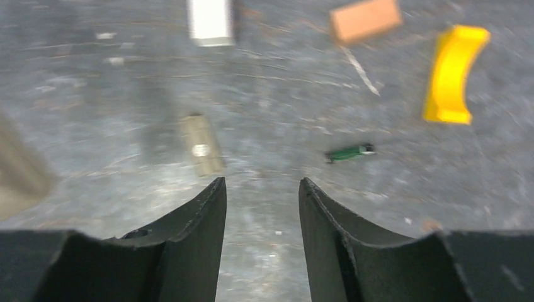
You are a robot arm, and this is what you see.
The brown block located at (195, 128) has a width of 3cm.
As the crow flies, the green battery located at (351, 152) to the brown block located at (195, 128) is 14cm.
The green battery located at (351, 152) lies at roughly 25cm from the camera.
